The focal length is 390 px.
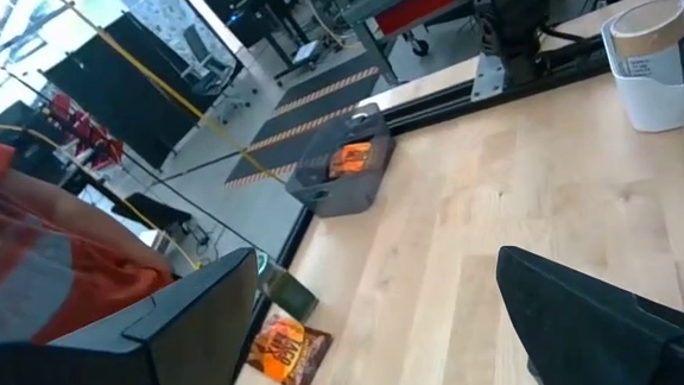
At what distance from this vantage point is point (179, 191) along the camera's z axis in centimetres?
427.2

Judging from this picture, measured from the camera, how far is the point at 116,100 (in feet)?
15.670

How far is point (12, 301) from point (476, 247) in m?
0.588

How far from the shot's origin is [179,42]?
514.2 cm

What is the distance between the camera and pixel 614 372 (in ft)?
0.217

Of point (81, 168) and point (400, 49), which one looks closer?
point (81, 168)

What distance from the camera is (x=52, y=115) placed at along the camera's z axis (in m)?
2.694

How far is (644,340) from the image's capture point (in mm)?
60

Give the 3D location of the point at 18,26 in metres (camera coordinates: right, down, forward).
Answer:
(-3.374, -1.728, 3.983)

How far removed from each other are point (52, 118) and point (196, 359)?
3.350m

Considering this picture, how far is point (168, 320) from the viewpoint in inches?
2.53

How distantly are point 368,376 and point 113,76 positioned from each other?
5.486 meters

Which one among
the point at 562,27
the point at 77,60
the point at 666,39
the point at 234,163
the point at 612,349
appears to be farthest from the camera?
the point at 77,60

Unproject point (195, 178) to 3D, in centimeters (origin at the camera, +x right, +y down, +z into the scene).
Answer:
(-163.4, -15.2, 427.1)

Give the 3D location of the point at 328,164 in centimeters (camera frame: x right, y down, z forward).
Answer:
(-2.7, -5.4, 75.1)

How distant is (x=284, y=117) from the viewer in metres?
3.938

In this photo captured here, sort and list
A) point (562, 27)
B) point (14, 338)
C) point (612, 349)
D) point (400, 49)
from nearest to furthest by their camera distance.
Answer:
1. point (612, 349)
2. point (14, 338)
3. point (562, 27)
4. point (400, 49)

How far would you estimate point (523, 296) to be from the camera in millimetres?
93

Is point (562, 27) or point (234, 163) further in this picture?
point (234, 163)

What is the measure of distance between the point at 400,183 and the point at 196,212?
3.257 metres

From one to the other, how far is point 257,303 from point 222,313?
0.532m

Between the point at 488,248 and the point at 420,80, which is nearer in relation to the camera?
the point at 488,248

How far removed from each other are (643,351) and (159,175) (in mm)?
5593
